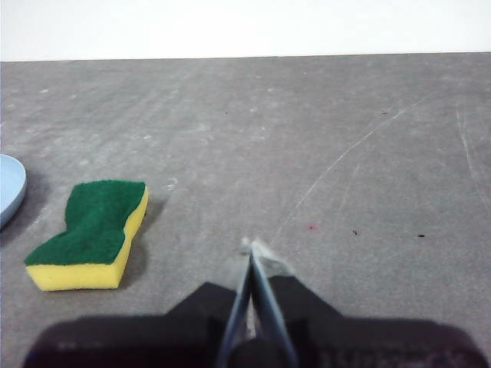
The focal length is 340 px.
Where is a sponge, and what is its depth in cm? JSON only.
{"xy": [86, 257], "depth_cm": 25.1}
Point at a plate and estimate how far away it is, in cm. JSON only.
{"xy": [12, 172], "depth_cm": 37.9}
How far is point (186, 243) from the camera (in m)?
0.302
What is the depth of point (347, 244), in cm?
28.8
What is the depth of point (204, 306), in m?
0.083
